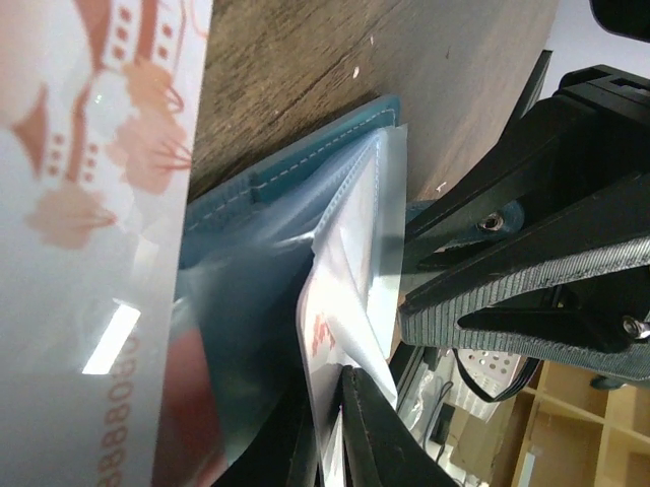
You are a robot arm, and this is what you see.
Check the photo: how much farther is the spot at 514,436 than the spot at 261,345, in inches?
The additional distance from the camera to the spot at 514,436, beyond the spot at 261,345, is 110.5 in.

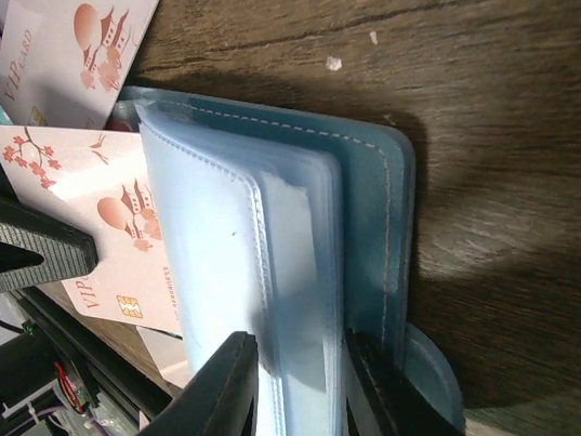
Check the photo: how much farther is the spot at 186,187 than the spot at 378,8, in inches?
The additional distance from the camera to the spot at 186,187, beyond the spot at 378,8, is 1.2 in.

